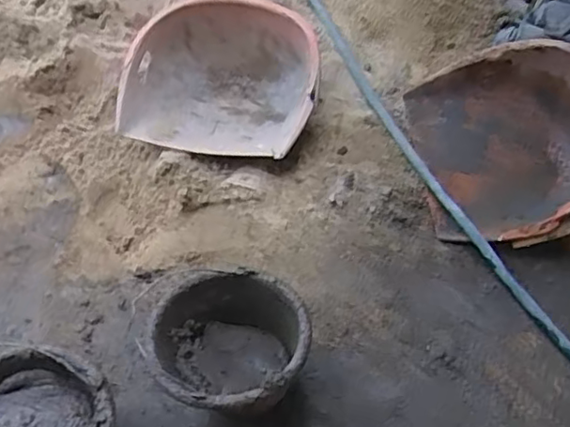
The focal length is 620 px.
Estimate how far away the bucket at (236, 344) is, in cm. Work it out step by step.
Edges: (129, 332), (312, 332)
Real size ≈ 29.9 cm
Size in pixels = 312 - 129 = 183 px
Distance from the camera = focal length * real size / size in pixels = 620 * 29.9 / 183 = 101.3 cm
